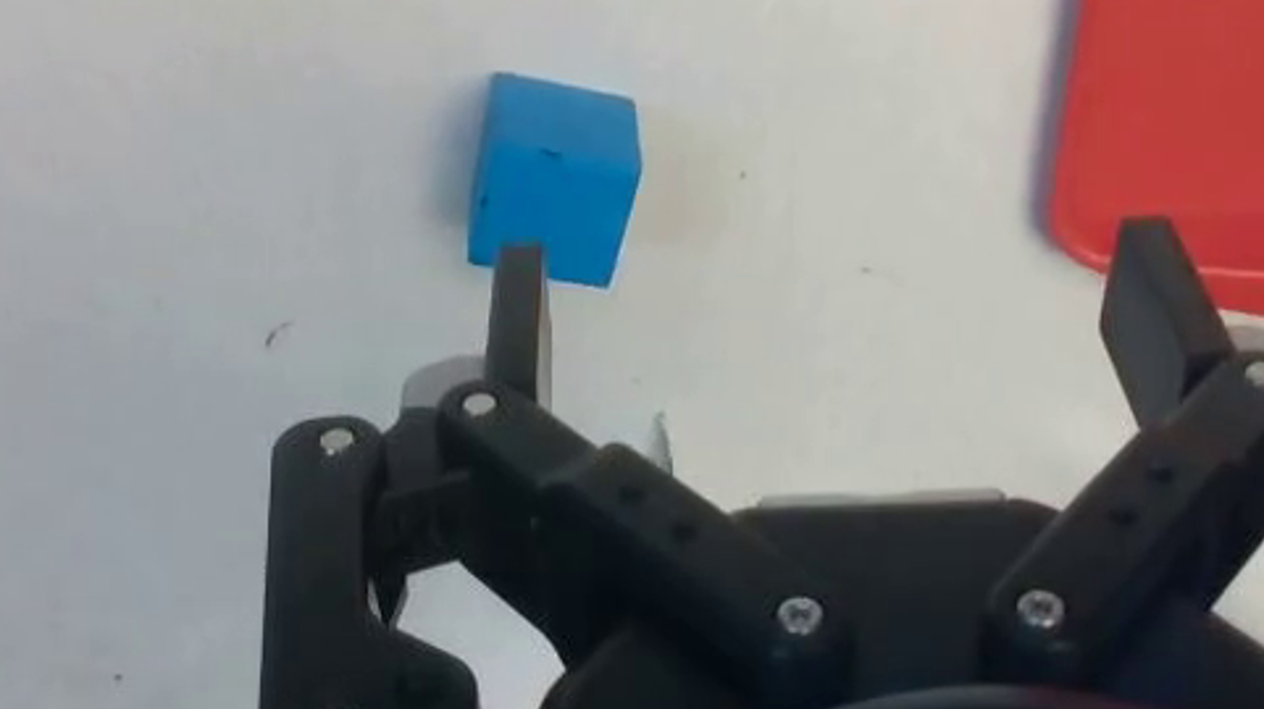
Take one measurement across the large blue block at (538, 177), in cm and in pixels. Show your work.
Physical span ≈ 5.1 cm
Edges: (479, 166), (634, 196)
Span in pixels = √((634 − 479)² + (196 − 166)²) = 158 px
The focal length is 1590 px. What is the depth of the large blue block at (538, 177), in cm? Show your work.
Distance = focal length × physical span / span in pixels = 1590 × 5.1 / 158 = 51.3 cm
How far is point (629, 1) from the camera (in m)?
0.53
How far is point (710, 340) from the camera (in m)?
0.62
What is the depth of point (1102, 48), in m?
0.54
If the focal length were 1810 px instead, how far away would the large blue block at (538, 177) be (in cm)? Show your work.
Distance = focal length × physical span / span in pixels = 1810 × 5.1 / 158 = 58.4 cm
